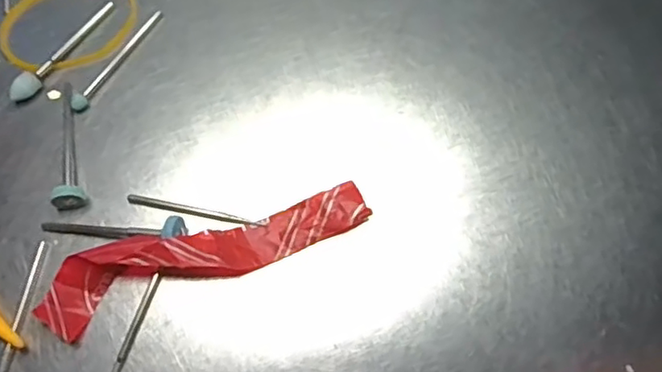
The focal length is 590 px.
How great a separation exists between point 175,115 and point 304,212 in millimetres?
175

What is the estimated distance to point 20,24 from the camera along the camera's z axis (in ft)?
0.67

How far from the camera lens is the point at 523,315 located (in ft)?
0.57

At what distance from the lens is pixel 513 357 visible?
6.74 inches

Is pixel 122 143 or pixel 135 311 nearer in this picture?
pixel 135 311

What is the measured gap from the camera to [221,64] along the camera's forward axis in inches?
13.43

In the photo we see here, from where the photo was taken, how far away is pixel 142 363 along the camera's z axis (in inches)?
6.61

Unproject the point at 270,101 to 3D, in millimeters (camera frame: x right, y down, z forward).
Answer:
(-36, -51, 354)

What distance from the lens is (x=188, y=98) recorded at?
0.33 metres

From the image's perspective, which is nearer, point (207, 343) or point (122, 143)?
point (207, 343)

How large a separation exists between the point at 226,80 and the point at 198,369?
0.689ft

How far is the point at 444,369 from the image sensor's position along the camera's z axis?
17.0cm

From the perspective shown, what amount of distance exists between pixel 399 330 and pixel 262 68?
0.716 ft

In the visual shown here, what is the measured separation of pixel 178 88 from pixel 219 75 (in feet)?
0.08

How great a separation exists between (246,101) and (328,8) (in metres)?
0.07

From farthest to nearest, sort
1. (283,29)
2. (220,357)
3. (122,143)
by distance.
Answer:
(283,29) → (122,143) → (220,357)

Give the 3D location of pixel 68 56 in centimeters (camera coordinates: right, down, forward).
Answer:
(-8.8, -4.3, 19.9)

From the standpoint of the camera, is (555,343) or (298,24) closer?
(555,343)

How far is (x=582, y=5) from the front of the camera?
34.0 centimetres

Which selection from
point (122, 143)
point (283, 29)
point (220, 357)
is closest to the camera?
point (220, 357)

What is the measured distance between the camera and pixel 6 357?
16.6 cm

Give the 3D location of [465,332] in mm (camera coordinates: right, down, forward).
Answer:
(39, 43, 173)

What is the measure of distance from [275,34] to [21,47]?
169 millimetres
